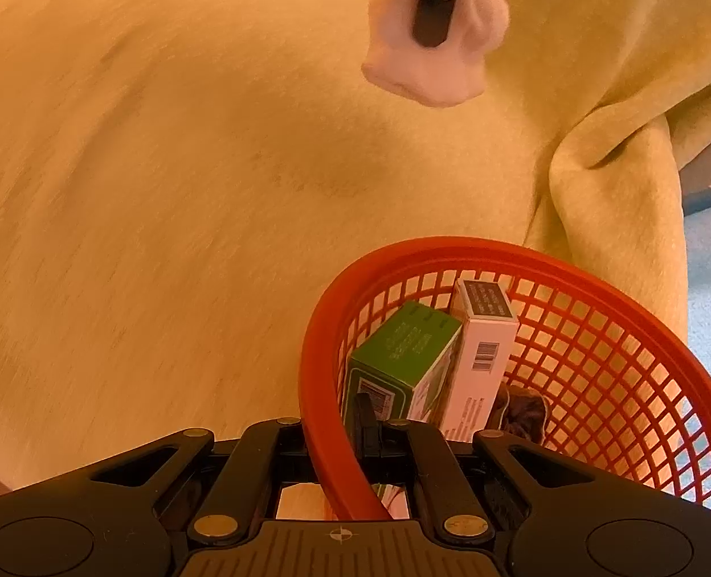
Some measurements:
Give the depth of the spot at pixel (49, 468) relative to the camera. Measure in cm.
15.1 cm.
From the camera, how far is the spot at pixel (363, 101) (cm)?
The camera is 28.8 cm from the spot at pixel (363, 101).
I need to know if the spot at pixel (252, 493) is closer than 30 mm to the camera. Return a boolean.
false
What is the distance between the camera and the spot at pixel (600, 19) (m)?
Its depth is about 0.292 m.
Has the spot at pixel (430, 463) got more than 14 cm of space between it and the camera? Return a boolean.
false
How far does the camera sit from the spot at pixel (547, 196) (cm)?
That's 37.7 cm.
